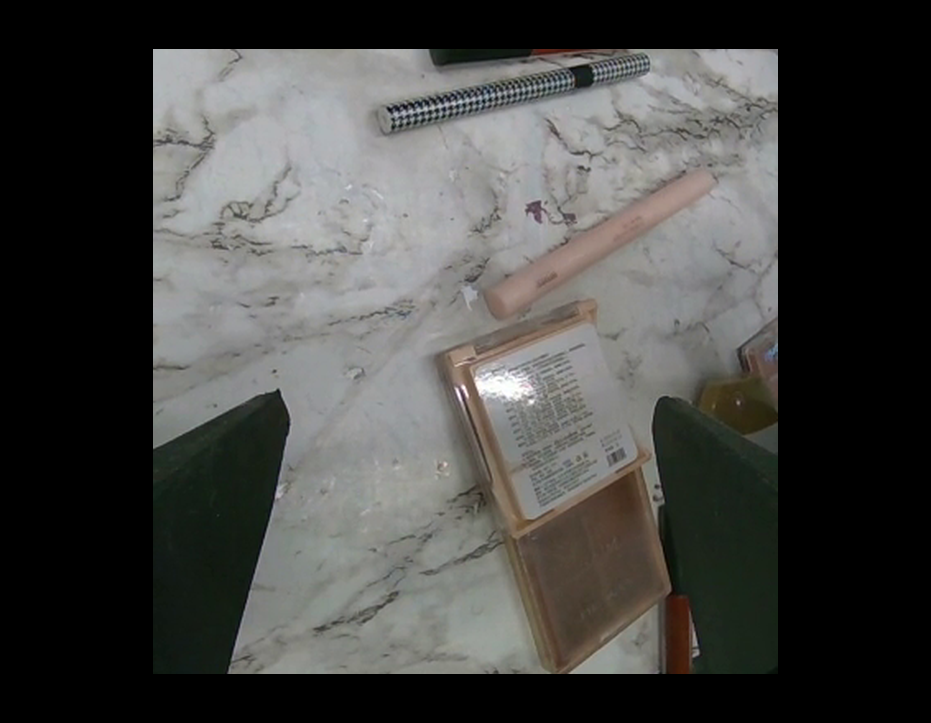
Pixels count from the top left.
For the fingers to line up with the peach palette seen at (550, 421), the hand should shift 3 centimeters right.
